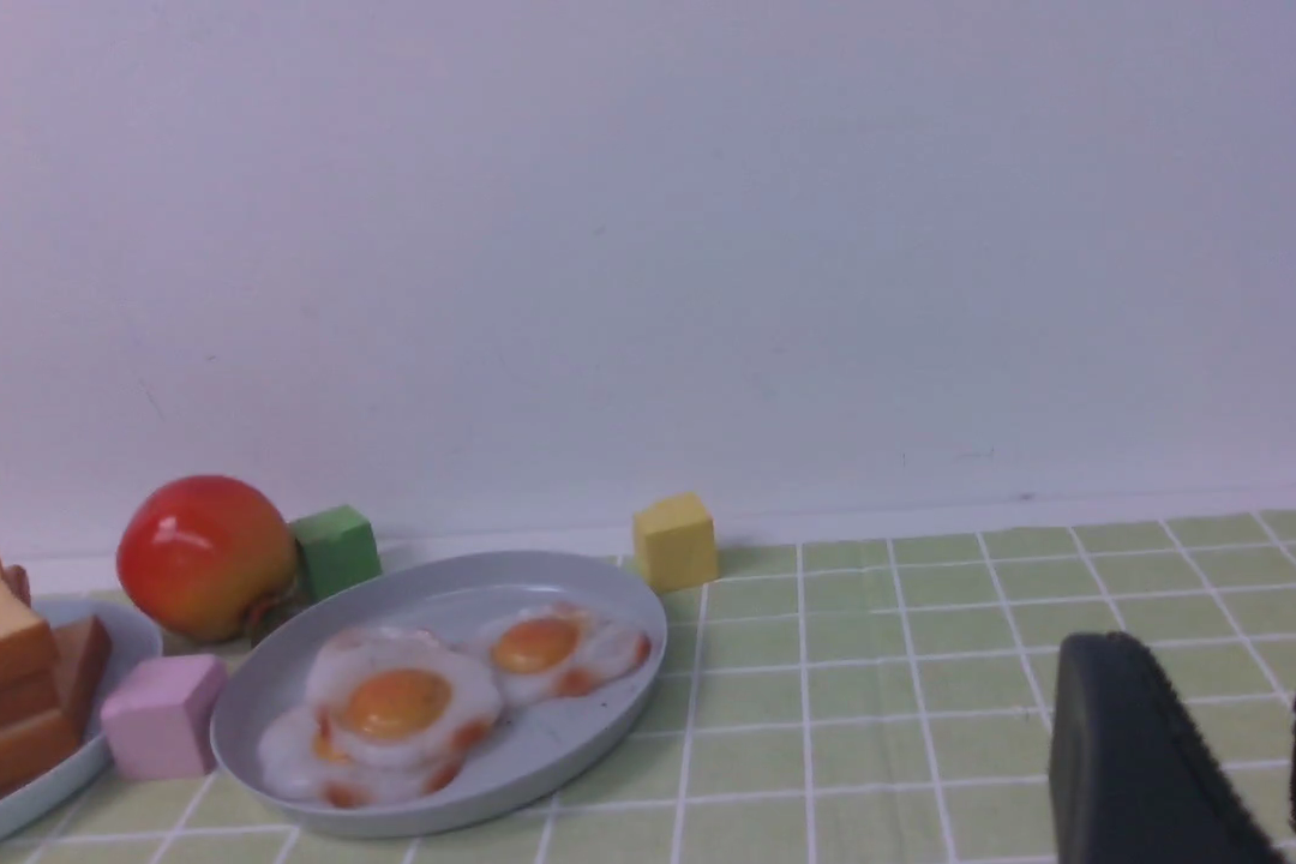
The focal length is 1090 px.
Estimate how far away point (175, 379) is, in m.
0.59
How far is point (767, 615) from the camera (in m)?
0.52
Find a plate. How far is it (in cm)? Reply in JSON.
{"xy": [449, 595], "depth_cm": 54.4}
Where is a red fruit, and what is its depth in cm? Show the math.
Position in the image: (209, 547)
Opposite edges: (151, 494), (251, 608)
Size in pixels = sqrt((251 - 151)^2 + (608 - 494)^2) = 152 px
Actual size ≈ 6.8 cm
Distance = focal length * actual size / size in pixels = 1090 * 6.8 / 152 = 48.8 cm
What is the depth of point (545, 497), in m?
0.62
